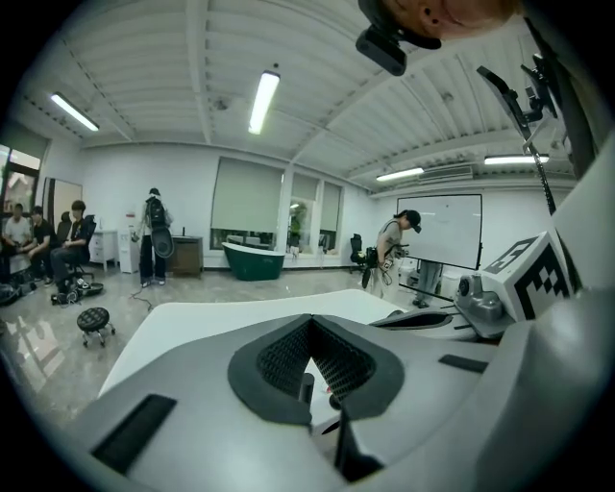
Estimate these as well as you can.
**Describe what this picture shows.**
A fisheye view past a grey gripper shows a white room with several people, a dark green bathtub, a whiteboard and a white table in front.

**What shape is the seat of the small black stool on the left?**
Round

**Can you tell how far the surface at 218,126 is from the camera? Answer in feet. A rough figure will do. Answer in a sentence.**
In this image, the depth of the surface at 218,126 is roughly 7 feet.

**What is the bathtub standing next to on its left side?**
The bathtub is next to a brown cabinet.

**Is the surface at 297,183 in excess of 6.7 feet from the lens?**
Yes

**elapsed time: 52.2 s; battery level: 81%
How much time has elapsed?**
52.2 s

**Distance of the green tub seen at 255,259 from the lens? Answer in feet. A rough figure will do. Answer in a sentence.**
The image puts the green tub seen at 255,259 at a depth of 8 feet.

**Depth of the surface at 229,250 from the viewer? Answer in feet. A rough figure will do. Answer in a sentence.**
The depth of the surface at 229,250 is 8 feet.

